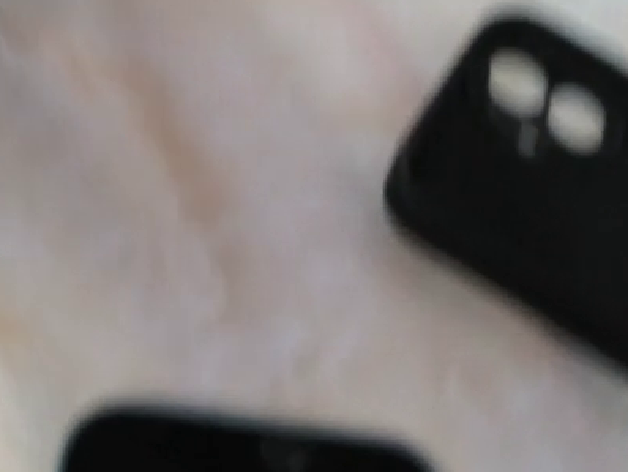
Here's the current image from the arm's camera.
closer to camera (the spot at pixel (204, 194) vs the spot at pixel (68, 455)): The spot at pixel (68, 455).
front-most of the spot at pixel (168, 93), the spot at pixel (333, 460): The spot at pixel (333, 460).
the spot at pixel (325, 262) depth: 17.4 centimetres.
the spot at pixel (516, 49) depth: 21.3 centimetres.
